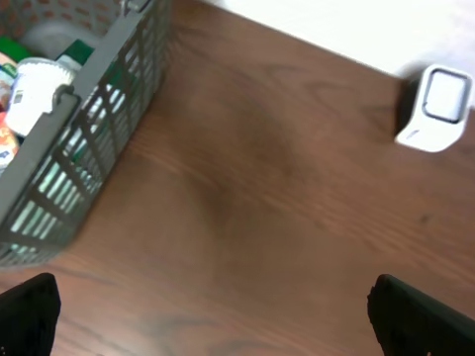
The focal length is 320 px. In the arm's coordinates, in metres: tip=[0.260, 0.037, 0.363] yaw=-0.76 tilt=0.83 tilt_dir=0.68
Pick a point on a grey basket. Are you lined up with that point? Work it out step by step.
Grey basket: pixel (21, 230)
Where the gripper would land if lowered straight down: (176, 297)
Offset right in the picture ≈ -0.127 m
Offset up in the picture ≈ 0.045 m
Picture right, in the arm's axes = (cos(yaw), sin(yaw)) = (cos(-0.76), sin(-0.76)) = (0.725, -0.689)
Picture up, in the arm's axes = (-sin(yaw), cos(yaw)) = (0.689, 0.725)
Move = offset right * picture right + offset up * picture up = -0.127 * (0.725, -0.689) + 0.045 * (0.689, 0.725) = (-0.061, 0.120) m
Goal = tip + move = (0.260, 0.037) + (-0.061, 0.120) = (0.199, 0.157) m
Length of the move = sqrt((-0.061)^2 + 0.120^2) = 0.135 m
Lined up (within 0.02 m)? 0.135 >= 0.02, so no
